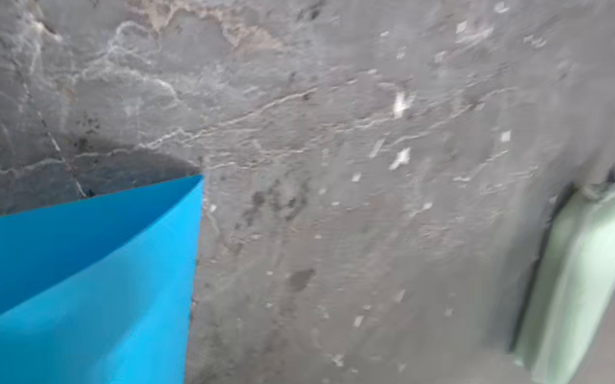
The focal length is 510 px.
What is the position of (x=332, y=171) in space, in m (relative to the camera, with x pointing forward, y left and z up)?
(0.181, -0.006, 0.007)

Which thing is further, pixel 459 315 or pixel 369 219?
pixel 459 315

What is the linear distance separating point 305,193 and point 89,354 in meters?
0.09

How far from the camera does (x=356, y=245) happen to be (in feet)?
0.70

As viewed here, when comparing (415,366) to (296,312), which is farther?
(415,366)

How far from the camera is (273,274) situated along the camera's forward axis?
17.4cm

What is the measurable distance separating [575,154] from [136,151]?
0.41m

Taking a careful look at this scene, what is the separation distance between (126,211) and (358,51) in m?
0.09

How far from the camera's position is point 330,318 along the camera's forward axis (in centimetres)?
22.0

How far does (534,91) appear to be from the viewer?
0.32 m

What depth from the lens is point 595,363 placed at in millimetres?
709

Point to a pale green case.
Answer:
(582, 282)

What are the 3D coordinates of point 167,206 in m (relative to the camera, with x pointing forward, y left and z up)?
(0.120, 0.034, -0.003)

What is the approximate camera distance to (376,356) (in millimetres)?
278

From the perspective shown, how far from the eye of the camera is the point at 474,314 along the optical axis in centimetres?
39.6

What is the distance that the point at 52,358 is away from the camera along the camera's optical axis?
105 millimetres

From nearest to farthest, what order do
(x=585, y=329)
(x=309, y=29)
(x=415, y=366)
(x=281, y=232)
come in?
(x=309, y=29)
(x=281, y=232)
(x=415, y=366)
(x=585, y=329)

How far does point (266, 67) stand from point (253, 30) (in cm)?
1.1
